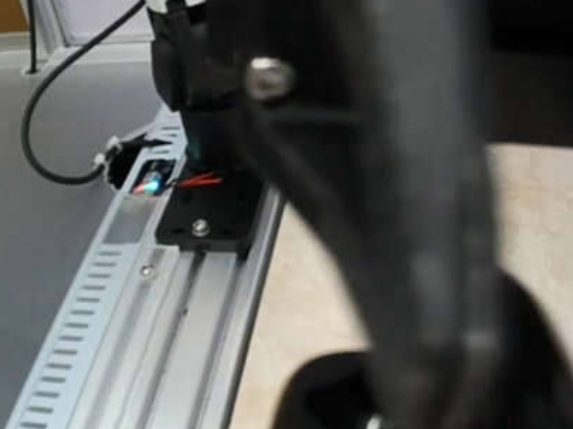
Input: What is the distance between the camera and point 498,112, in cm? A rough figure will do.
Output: Looks like 12 centimeters.
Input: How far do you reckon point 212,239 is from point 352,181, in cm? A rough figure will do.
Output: The distance is about 41 centimeters.
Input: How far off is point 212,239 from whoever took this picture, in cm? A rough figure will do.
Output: About 49 centimeters.
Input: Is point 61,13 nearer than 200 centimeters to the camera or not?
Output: yep
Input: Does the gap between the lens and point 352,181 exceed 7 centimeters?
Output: yep
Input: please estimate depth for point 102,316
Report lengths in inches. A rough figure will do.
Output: Estimated at 18 inches.
